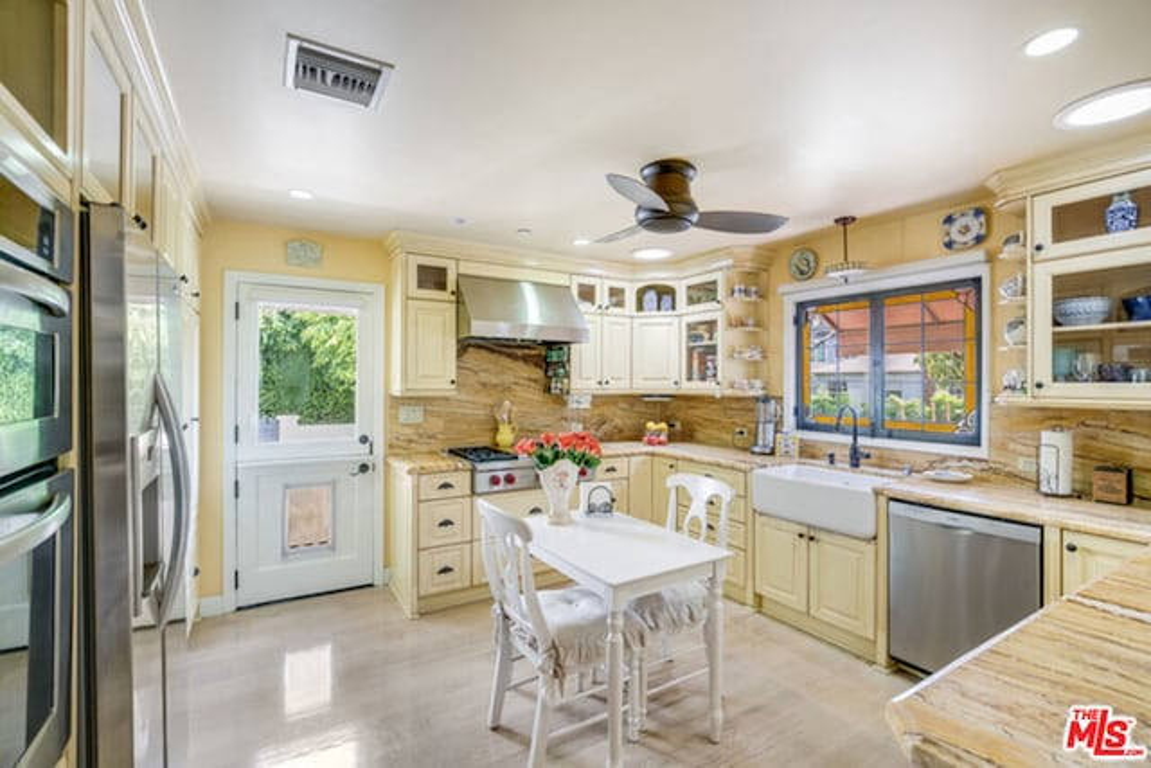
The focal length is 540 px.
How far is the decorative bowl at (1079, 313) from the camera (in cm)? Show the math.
Edges: (1053, 312), (1112, 309)
True span ≈ 26.7 cm
Span in the image = √((1112 - 1053)² + (312 - 309)²) = 59 px
Distance = focal length · true span / span in the image = 540 · 26.7 / 59 = 244.4 cm
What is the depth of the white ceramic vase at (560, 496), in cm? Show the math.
Edges: (557, 461), (569, 523)
True span ≈ 29.7 cm
Span in the image = √((569 - 557)² + (523 - 461)²) = 63 px
Distance = focal length · true span / span in the image = 540 · 29.7 / 63 = 254.6 cm
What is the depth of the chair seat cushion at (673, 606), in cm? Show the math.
Edges: (630, 609), (707, 584)
True span ≈ 34.3 cm
Span in the image = √((707 - 630)² + (609 - 584)²) = 81 px
Distance = focal length · true span / span in the image = 540 · 34.3 / 81 = 228.7 cm
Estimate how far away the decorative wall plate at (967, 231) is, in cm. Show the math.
Edges: (941, 228), (988, 228)
True span ≈ 26.6 cm
Span in the image = 988 - 941 = 47 px
Distance = focal length · true span / span in the image = 540 · 26.6 / 47 = 305.6 cm
